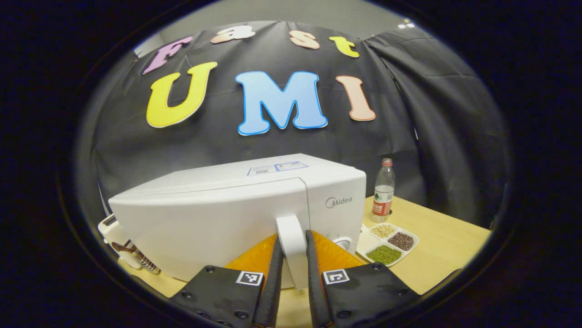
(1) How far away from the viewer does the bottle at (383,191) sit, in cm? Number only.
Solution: 38.6
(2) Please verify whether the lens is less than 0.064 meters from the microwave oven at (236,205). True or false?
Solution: false
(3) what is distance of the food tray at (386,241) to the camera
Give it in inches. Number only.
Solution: 11.5
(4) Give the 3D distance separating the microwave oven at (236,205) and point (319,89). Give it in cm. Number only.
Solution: 66.2
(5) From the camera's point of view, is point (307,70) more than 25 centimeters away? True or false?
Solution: true
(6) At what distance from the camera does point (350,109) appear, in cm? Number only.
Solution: 63.1
